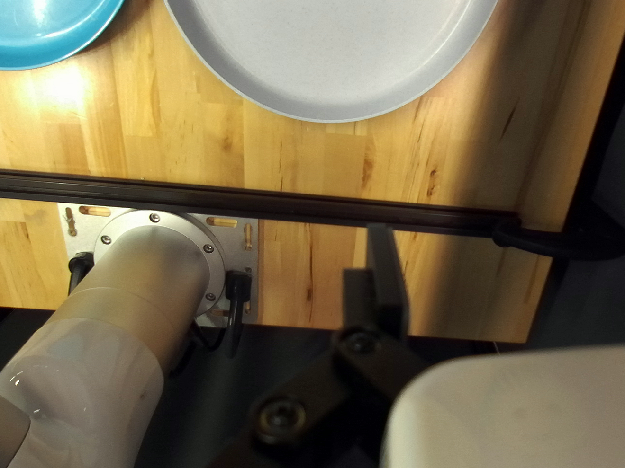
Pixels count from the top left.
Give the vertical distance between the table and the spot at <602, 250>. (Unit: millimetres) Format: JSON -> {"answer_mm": 35}
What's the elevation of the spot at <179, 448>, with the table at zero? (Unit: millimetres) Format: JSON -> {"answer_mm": 35}
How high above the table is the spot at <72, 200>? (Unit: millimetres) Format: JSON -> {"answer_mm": 15}
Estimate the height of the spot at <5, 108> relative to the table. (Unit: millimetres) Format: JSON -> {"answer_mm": 0}
